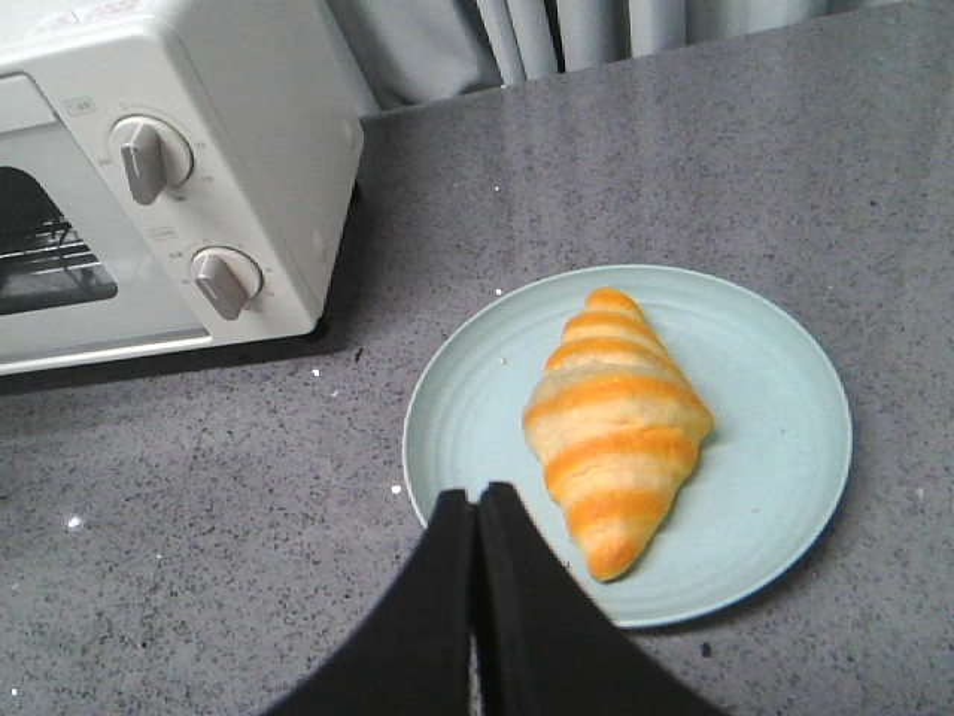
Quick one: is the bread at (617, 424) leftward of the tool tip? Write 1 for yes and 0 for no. 0
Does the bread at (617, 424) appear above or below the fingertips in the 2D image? The bread at (617, 424) appears above the fingertips in the 2D image.
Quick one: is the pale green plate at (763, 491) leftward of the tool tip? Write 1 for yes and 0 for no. 0
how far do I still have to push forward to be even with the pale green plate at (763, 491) Roughly 0.175 m ahead of the tips.
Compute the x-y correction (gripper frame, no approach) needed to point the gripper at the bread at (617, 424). It's 0.059 m right and 0.070 m down.
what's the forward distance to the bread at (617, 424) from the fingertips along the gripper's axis 0.178 m.
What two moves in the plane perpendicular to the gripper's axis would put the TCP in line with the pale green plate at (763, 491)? Shift 0.124 m right and 0.101 m down.
